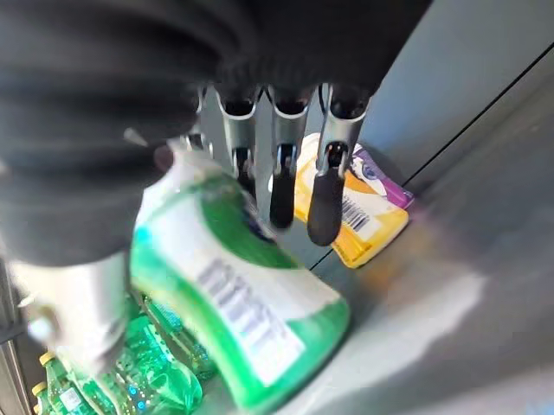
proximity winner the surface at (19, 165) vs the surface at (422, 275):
the surface at (19, 165)
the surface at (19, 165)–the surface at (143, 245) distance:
5cm
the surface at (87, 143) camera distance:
5cm
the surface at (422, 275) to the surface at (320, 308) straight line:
3cm
